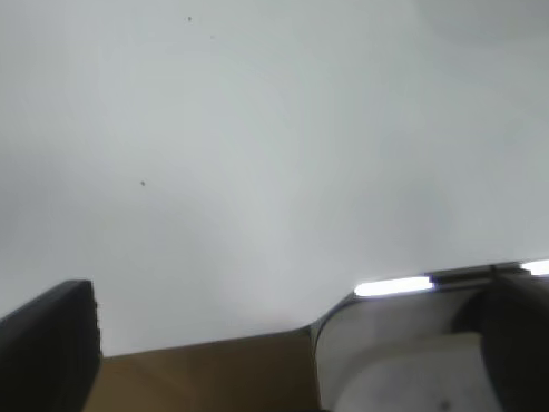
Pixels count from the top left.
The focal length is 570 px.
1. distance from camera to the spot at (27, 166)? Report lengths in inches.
13
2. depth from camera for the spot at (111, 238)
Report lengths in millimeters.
336
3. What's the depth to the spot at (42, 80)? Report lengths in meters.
0.32
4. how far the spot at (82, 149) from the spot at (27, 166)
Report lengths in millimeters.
32
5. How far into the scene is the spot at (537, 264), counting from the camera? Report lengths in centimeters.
34
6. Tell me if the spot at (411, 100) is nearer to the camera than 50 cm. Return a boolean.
true
